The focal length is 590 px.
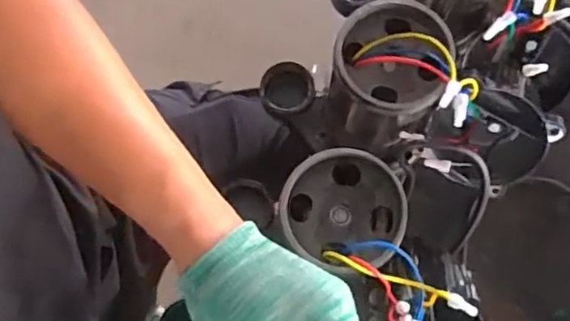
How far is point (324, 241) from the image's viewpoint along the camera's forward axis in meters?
0.432

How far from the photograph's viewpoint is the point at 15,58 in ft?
1.130

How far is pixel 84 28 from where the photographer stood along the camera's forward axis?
0.358 metres

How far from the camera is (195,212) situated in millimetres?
343

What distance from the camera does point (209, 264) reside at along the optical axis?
33.9cm

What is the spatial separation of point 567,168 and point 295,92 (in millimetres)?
298

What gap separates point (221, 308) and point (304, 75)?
0.327 meters

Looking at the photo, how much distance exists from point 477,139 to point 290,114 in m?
0.184

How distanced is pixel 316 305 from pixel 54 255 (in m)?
0.185

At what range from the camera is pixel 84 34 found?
357mm

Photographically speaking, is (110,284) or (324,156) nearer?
(324,156)

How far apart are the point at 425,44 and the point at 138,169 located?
241 millimetres

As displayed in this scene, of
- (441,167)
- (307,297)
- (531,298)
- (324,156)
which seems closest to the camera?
(307,297)

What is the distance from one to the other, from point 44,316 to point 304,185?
0.201m

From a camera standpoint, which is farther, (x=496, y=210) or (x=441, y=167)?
(x=496, y=210)

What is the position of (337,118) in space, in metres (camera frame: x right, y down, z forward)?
(0.053, -0.042, 0.597)

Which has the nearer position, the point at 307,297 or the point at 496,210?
the point at 307,297

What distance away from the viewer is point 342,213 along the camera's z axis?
1.438ft

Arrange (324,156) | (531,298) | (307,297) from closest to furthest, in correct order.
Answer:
1. (307,297)
2. (324,156)
3. (531,298)

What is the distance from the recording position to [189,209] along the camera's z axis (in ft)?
1.116

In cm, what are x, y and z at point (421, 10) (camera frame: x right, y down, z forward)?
(10.7, -11.7, 45.9)

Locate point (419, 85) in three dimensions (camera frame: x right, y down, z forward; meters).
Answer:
(0.105, -0.058, 0.456)

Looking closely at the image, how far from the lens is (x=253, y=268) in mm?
332
